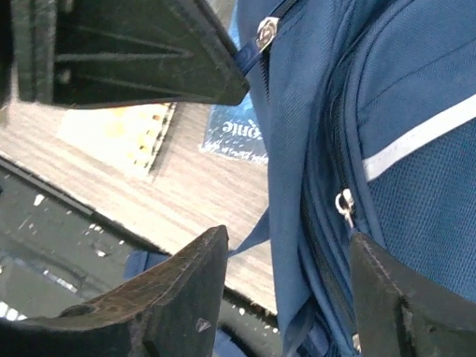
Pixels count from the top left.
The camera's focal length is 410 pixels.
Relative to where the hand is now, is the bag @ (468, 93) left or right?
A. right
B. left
A
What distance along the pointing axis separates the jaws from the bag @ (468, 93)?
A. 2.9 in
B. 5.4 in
A
